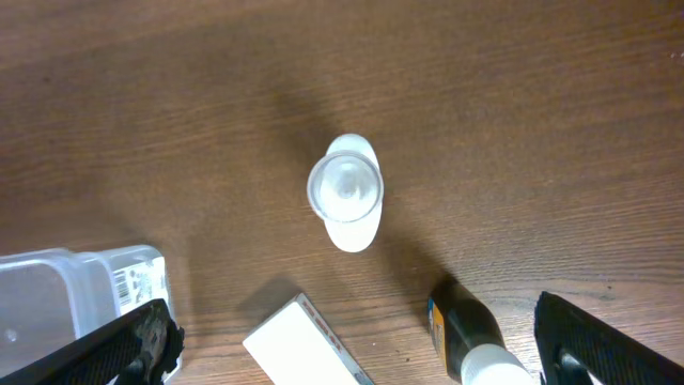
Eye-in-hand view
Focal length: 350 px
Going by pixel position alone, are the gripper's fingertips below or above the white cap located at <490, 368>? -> above
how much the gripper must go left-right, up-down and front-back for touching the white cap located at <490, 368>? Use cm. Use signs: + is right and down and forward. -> [7, 7, 4]
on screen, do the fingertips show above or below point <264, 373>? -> above
